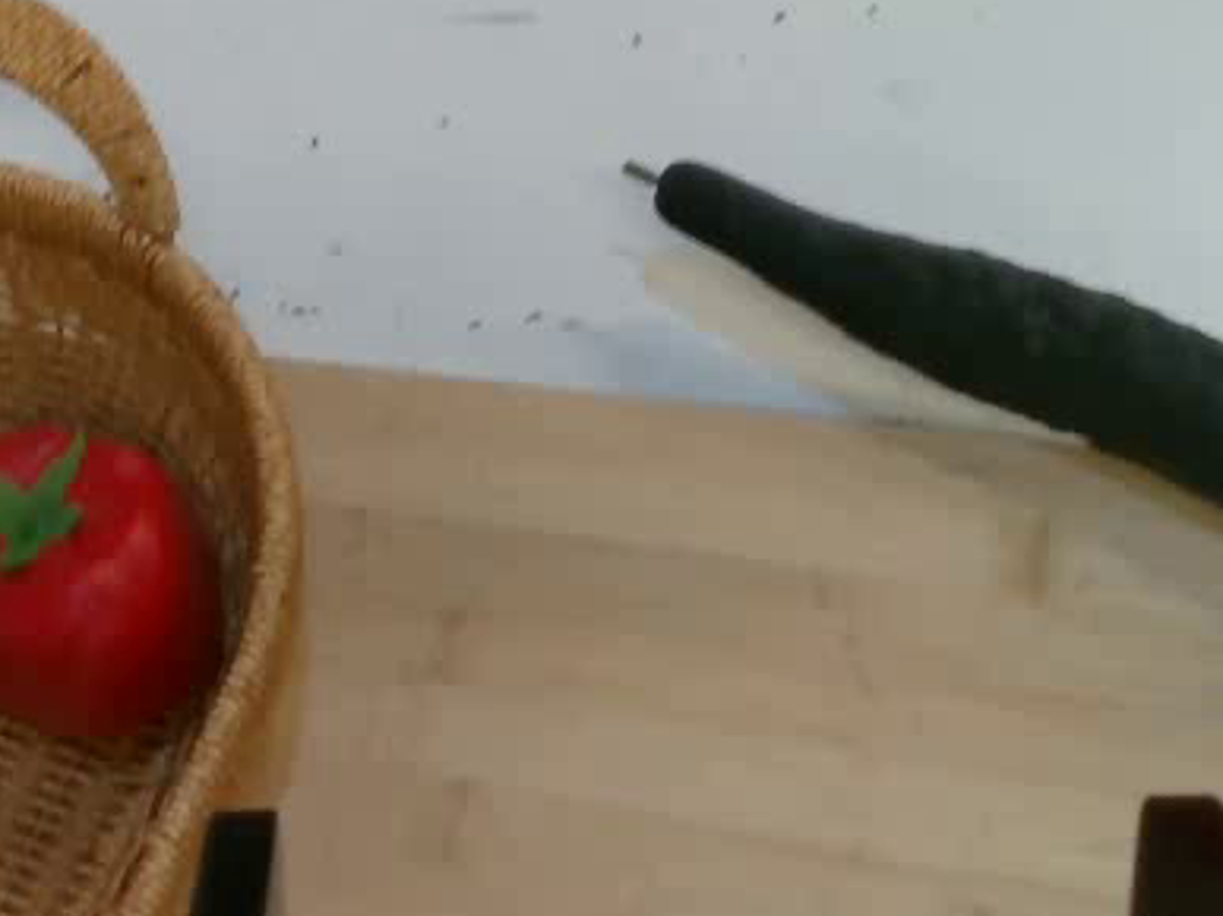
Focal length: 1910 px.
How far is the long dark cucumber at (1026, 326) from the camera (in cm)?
47.1
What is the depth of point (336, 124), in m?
0.64
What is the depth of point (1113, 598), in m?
0.48
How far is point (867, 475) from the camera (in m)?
0.51
